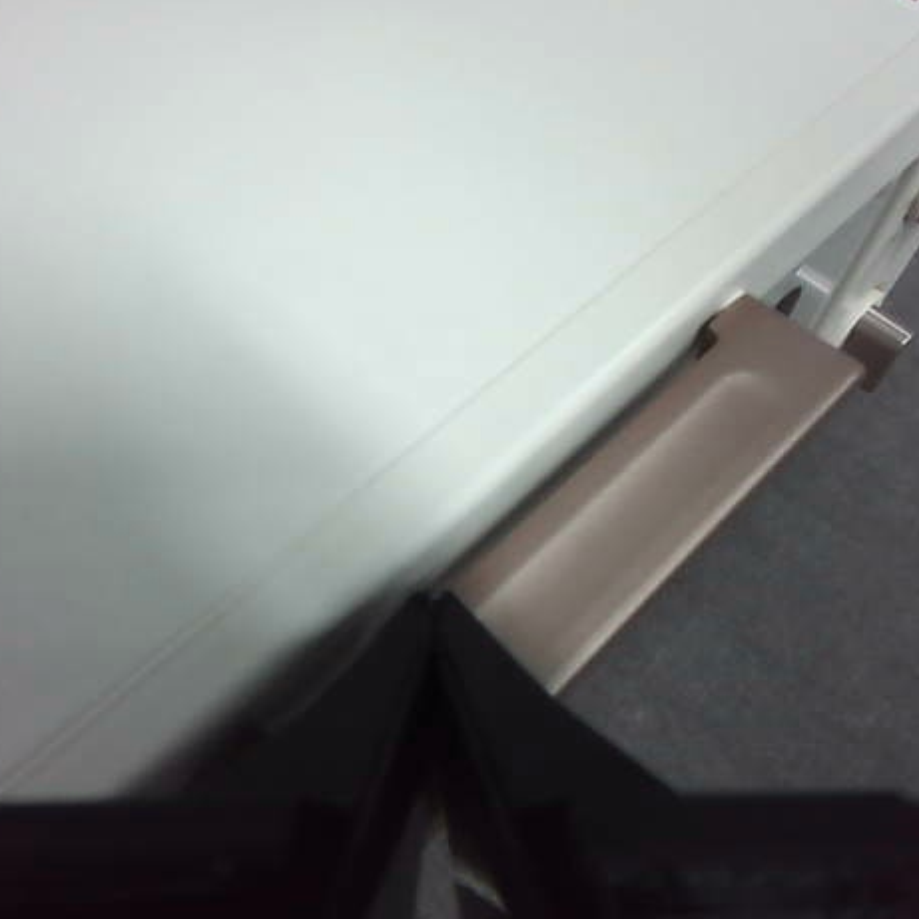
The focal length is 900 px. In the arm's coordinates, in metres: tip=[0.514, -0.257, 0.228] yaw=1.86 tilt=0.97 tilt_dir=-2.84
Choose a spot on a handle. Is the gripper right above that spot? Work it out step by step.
Handle: pixel (557, 581)
Spot straight below the gripper: (439, 659)
Gap right in the picture ≈ 0.019 m
Gap up in the picture ≈ 0.017 m
Picture right, in the arm's axes = (cos(yaw), sin(yaw)) = (cos(1.86), sin(1.86)) = (-0.285, 0.958)
Picture up, in the arm's axes = (-sin(yaw), cos(yaw)) = (-0.958, -0.285)
Move = gap right · picture right + gap up · picture up = 0.019 · (-0.285, 0.958) + 0.017 · (-0.958, -0.285) = (-0.022, 0.013) m
Goal = tip + move = (0.514, -0.257) + (-0.022, 0.013) = (0.492, -0.244) m
Distance to move = √((-0.022)² + 0.013²) = 0.026 m
Lined up (within 0.02 m)? 0.026 ≥ 0.02, so no
